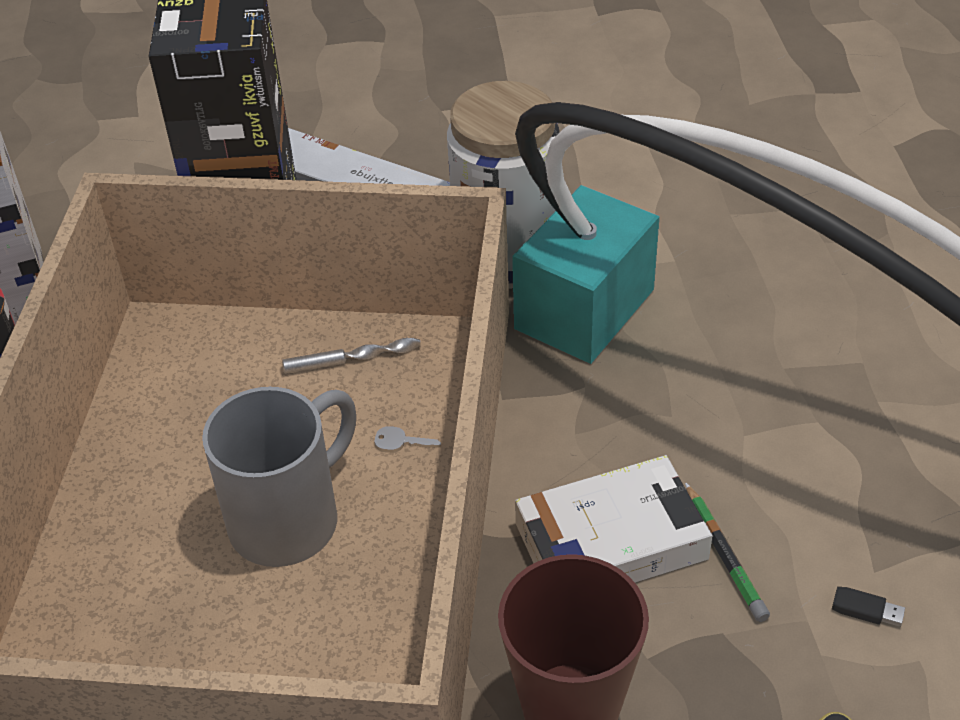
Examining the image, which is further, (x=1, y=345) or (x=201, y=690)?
(x=1, y=345)

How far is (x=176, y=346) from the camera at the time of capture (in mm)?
1045

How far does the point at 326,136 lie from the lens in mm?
1217

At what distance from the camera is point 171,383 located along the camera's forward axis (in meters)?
1.019

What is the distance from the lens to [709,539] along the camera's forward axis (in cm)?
88.5

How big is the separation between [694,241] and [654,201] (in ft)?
0.185

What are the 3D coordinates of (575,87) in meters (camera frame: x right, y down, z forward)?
(0.085, -0.242, 1.253)

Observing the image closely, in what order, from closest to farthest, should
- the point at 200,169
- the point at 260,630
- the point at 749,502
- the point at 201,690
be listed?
the point at 201,690, the point at 260,630, the point at 749,502, the point at 200,169

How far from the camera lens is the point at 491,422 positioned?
949 mm

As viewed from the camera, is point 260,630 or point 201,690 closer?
point 201,690

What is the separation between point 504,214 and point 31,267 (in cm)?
35.1

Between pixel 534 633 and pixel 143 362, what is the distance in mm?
386

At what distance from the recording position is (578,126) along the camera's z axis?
898 millimetres

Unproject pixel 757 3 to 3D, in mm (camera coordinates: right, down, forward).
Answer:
(262, -337, 1335)

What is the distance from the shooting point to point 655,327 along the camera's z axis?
104.5cm

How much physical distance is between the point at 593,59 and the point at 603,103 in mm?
67

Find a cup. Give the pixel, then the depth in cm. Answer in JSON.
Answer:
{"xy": [572, 637], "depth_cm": 83.2}

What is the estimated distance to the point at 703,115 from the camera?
1219mm
